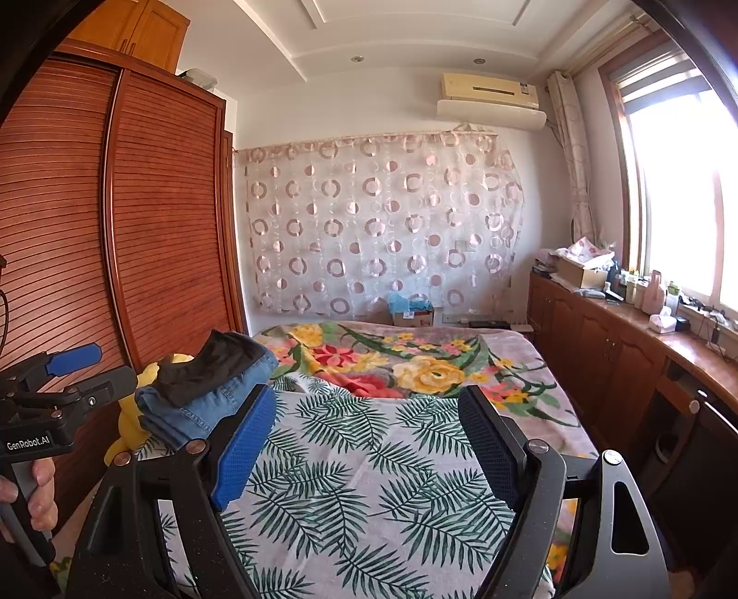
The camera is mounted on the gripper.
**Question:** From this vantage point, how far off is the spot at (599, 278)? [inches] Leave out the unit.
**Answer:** 52.5

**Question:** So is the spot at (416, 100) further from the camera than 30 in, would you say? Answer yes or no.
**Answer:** Yes

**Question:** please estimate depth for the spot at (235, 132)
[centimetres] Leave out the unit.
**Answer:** 193.1

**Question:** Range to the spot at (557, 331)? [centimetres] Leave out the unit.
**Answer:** 161.2

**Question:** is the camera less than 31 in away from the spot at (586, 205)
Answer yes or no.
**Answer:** No

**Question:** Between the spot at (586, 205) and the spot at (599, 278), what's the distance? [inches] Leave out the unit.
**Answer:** 23.8

